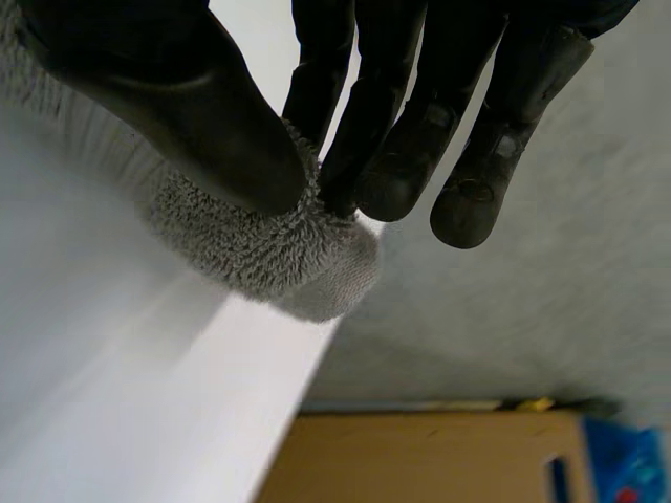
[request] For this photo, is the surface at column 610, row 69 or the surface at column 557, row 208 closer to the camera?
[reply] The surface at column 610, row 69.
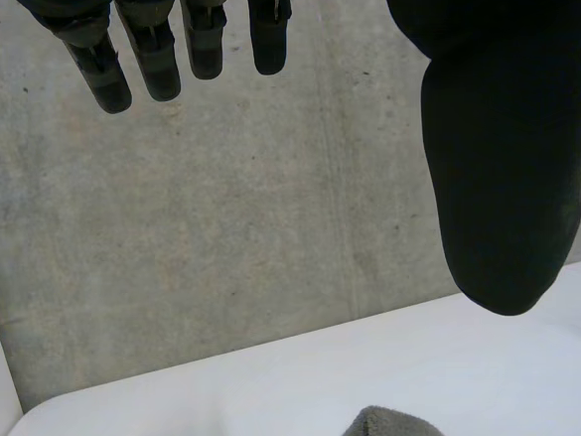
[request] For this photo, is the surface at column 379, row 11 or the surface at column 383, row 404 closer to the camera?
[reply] The surface at column 383, row 404.
